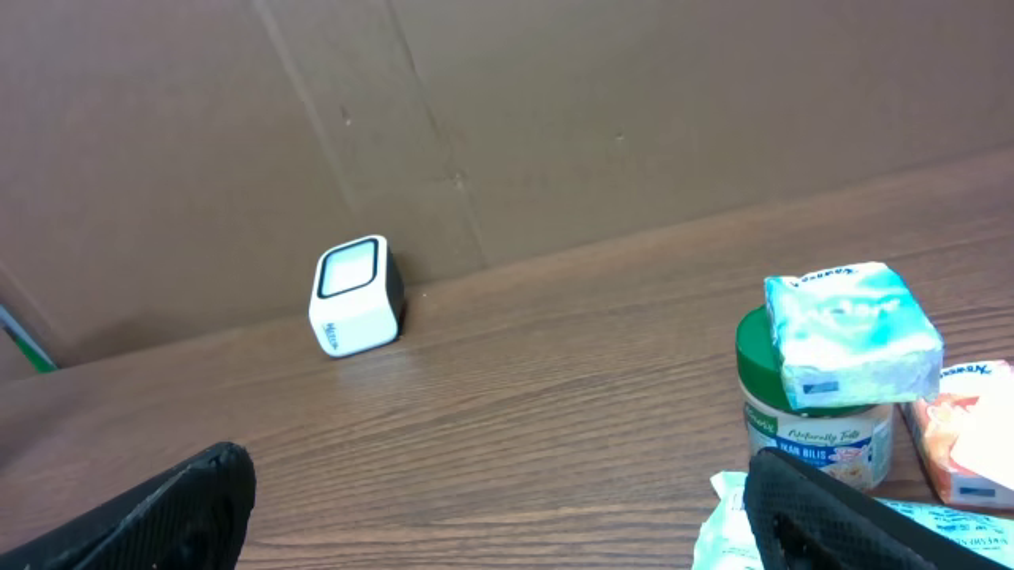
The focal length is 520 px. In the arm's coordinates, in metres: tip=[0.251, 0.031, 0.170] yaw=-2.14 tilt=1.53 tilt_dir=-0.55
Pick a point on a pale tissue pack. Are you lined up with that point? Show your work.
Pale tissue pack: at (850, 334)
Going straight down, the gripper lands: below the picture
Gap right in the picture ≈ 0.118 m
Gap up in the picture ≈ 0.102 m
Picture right, in the arm's axes = (cos(yaw), sin(yaw)) = (cos(-2.14), sin(-2.14)) = (-0.539, -0.842)
Picture up, in the arm's axes = (-sin(yaw), cos(yaw)) = (0.842, -0.539)
Move = gap right × picture right + gap up × picture up = 0.118 × (-0.539, -0.842) + 0.102 × (0.842, -0.539) = (0.022, -0.154) m
Target = tip + move = (0.251, 0.031) + (0.022, -0.154) = (0.273, -0.123) m
Distance to move = √(0.022² + (-0.154)²) = 0.156 m
Lined up (within 0.02 m)? 0.156 ≥ 0.02, so no
